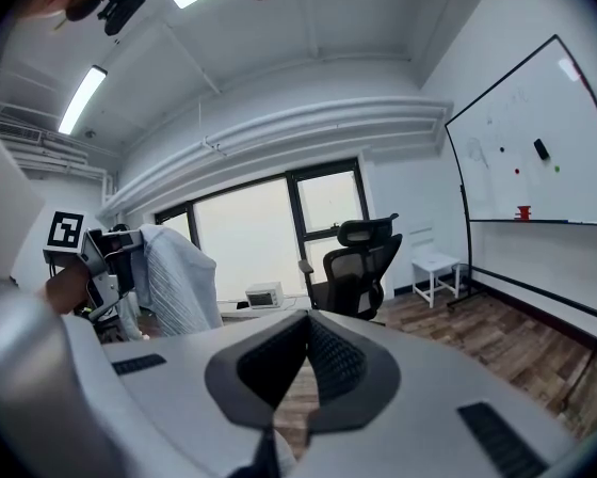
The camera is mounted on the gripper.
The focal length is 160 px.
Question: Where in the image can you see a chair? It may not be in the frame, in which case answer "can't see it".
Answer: (x=357, y=269)

